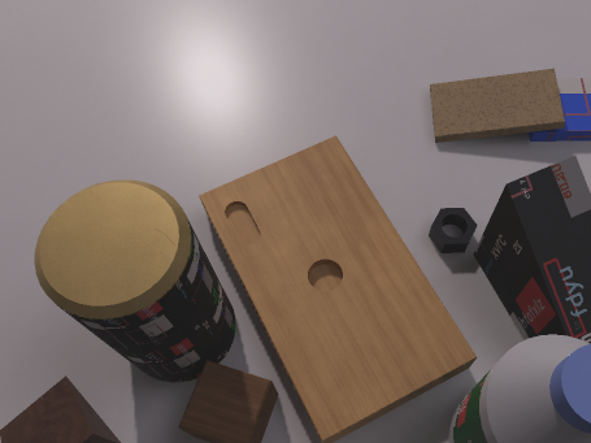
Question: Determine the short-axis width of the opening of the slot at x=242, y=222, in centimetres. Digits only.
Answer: 1.4

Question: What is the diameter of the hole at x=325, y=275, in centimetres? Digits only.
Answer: 2.1

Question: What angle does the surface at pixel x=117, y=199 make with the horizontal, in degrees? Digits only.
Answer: 0

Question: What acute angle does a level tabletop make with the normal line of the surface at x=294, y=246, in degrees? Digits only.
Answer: 90

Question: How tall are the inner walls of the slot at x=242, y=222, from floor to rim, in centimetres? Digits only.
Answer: 0.4

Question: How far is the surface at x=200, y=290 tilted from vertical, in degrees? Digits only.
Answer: 0

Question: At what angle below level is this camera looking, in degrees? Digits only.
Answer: 61

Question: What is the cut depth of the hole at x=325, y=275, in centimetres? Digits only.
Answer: 0.7

